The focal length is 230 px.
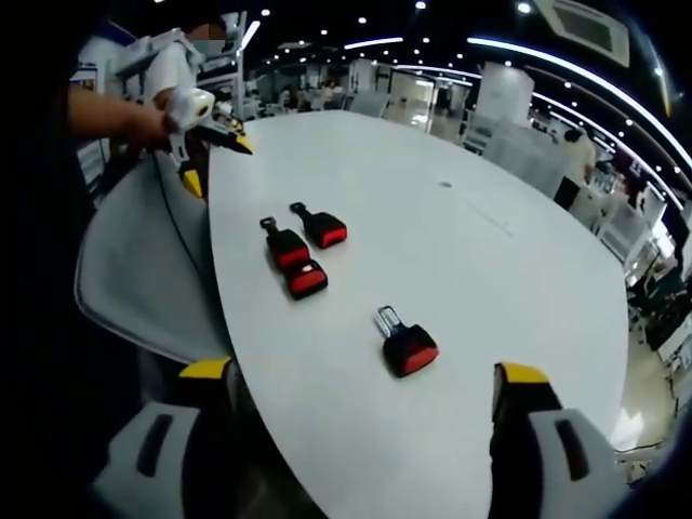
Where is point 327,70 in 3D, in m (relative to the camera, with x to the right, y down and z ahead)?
(-0.597, -4.290, 3.677)

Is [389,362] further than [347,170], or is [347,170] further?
[347,170]

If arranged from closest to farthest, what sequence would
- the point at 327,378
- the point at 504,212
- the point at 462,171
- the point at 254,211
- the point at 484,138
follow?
the point at 327,378 < the point at 254,211 < the point at 504,212 < the point at 462,171 < the point at 484,138

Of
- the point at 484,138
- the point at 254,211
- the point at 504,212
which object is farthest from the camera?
the point at 484,138

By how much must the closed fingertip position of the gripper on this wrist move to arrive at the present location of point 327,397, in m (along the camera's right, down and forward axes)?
(-0.032, 0.075, 0.081)

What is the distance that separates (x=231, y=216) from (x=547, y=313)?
0.640 m

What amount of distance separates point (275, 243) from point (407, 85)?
545.0 cm

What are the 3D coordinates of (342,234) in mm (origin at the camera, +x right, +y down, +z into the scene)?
(-19, -49, 364)

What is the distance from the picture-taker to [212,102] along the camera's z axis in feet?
0.835

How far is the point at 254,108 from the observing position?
10.985ft

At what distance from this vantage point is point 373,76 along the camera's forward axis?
150.65 inches

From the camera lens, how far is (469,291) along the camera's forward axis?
0.319 metres

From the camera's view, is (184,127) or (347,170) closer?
(184,127)

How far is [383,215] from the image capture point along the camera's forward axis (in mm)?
446

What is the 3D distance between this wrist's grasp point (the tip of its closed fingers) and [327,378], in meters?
0.118

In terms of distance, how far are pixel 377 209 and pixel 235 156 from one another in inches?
25.04

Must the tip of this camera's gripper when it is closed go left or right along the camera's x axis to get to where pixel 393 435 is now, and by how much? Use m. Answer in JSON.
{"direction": "right", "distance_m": 0.035}

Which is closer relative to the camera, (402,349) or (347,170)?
(402,349)

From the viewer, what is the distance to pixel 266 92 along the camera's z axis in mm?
3557

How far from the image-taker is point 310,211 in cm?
44.3

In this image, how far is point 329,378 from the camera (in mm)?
221

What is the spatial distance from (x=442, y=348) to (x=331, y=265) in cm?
19.6

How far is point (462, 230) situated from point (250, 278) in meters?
0.405

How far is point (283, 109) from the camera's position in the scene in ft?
12.248

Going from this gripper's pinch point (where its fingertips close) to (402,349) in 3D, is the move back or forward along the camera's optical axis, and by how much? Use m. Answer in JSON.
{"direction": "forward", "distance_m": 0.098}

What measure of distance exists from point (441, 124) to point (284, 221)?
16.538 ft

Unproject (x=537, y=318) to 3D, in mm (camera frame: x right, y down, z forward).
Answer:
(308, 90, 283)
